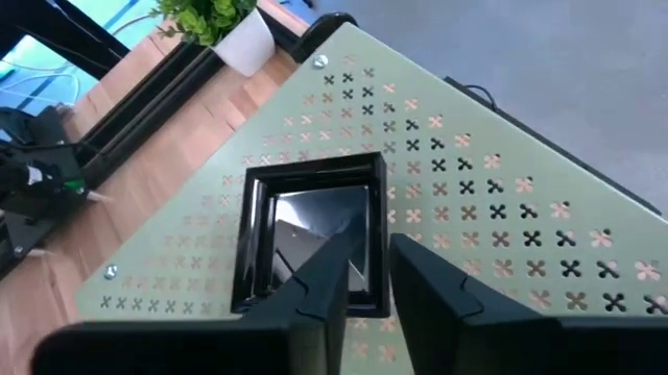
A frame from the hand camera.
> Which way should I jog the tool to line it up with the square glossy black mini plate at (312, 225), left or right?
Left.
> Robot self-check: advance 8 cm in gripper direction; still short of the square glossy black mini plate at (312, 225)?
No.
